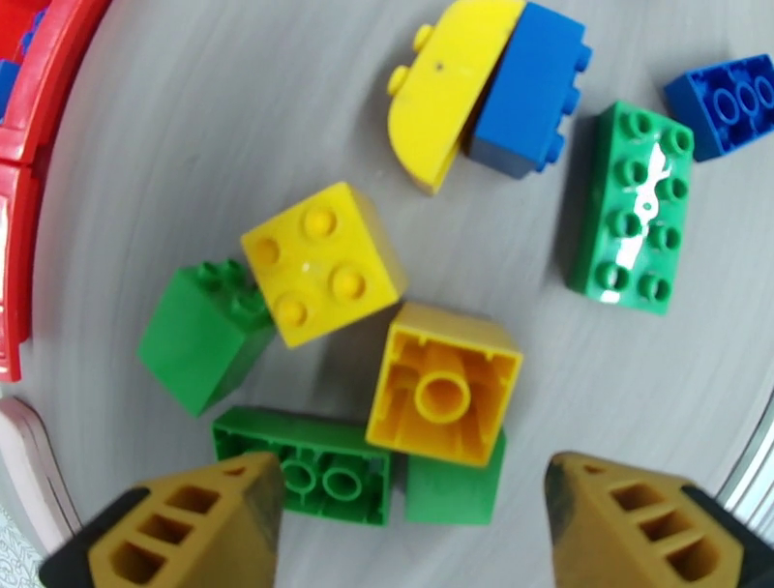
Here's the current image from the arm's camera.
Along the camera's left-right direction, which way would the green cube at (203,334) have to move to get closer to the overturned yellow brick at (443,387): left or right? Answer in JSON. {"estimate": "right"}
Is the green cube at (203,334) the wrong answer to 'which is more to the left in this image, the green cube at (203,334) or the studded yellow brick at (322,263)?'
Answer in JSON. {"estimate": "no"}
